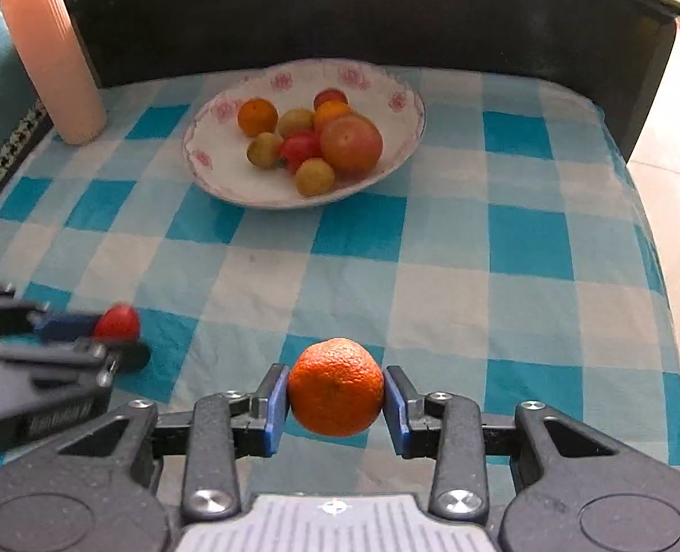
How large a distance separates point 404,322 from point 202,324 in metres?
0.118

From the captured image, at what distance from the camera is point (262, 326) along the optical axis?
0.241 metres

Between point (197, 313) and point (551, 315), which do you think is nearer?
point (551, 315)

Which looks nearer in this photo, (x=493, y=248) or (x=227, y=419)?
(x=227, y=419)

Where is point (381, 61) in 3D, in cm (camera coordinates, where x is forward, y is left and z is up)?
(36.7, -4.0, 20.4)

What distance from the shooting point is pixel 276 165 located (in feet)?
0.990

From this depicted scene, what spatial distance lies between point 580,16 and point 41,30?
0.473m

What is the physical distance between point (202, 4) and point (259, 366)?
340 millimetres

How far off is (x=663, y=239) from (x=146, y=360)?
805 mm

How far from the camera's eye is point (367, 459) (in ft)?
0.631

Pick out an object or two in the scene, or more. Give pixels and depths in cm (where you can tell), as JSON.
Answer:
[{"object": "flowered bowl", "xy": [229, 183]}, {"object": "ribbed pink cylinder", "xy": [52, 64], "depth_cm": 28.9}, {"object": "mandarin", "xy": [336, 386], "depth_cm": 12.3}]

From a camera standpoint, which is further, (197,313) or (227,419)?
(197,313)

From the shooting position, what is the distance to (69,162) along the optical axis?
35.5 cm

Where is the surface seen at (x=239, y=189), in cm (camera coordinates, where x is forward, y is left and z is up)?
(29.1, 7.1, 6.2)

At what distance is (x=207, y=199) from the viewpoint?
30.4 cm

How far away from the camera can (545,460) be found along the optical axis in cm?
6.5

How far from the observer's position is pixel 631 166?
71.1cm

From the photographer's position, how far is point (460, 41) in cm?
33.1
